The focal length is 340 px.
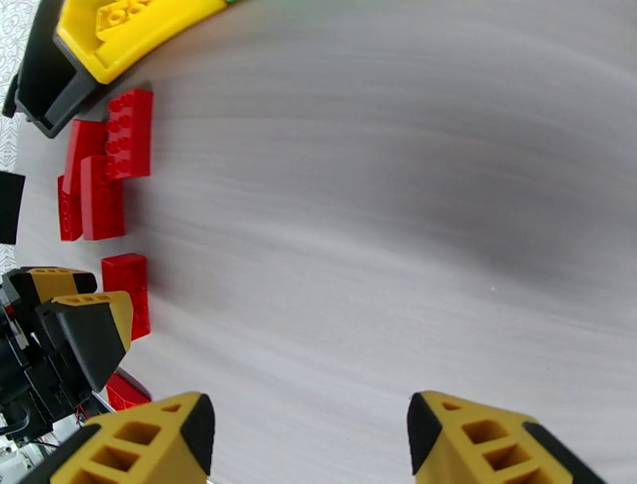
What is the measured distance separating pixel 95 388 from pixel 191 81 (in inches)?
8.01

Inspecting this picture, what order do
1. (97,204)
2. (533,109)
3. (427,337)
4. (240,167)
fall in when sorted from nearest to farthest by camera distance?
(533,109), (427,337), (240,167), (97,204)

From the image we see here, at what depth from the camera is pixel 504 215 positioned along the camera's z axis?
0.131 m

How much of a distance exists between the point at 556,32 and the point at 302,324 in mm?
210

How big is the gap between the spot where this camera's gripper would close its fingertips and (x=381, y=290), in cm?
8.0

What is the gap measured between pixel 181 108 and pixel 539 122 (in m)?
0.208

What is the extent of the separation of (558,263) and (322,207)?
4.71 inches

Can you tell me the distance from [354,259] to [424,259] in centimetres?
3.4

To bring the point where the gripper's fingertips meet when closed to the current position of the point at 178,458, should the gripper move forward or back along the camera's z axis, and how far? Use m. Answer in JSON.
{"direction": "back", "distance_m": 0.027}

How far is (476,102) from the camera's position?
0.421 ft

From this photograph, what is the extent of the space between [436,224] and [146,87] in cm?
22.2

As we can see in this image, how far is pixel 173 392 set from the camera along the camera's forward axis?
23.9 cm

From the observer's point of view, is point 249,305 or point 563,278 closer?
point 563,278

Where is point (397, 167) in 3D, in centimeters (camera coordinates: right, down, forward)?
(3.7, -3.6, 14.9)

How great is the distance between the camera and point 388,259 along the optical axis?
15.6 centimetres

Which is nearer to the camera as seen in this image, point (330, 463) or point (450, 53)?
point (450, 53)

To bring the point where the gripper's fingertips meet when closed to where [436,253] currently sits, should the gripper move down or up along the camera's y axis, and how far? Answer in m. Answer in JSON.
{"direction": "up", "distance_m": 0.045}

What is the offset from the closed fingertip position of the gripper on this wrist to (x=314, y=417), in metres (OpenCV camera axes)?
(-0.003, 0.056, 0.096)

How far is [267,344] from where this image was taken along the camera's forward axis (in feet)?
0.627

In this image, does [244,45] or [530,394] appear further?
[244,45]

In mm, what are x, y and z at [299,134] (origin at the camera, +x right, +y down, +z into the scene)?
(-9, -57, 165)

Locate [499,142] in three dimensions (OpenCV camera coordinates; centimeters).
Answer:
(8.2, -4.6, 12.7)

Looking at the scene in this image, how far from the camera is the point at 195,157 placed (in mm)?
194

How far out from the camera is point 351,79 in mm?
150

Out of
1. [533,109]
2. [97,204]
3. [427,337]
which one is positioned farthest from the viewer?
[97,204]

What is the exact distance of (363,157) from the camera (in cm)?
15.4

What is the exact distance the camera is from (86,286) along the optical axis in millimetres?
220
